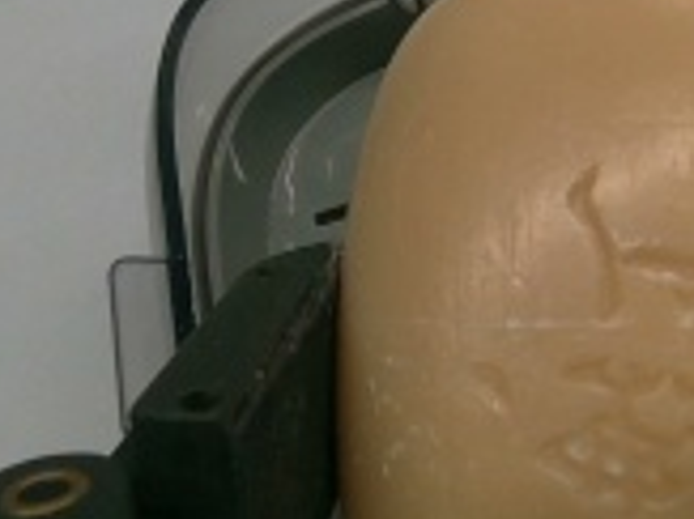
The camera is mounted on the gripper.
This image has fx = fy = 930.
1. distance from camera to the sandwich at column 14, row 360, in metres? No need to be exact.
I can't answer that: there isn't a sandwich in the photo.
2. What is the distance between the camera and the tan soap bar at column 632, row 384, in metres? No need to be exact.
From the viewpoint of this photo, the tan soap bar at column 632, row 384 is 0.08 meters away.
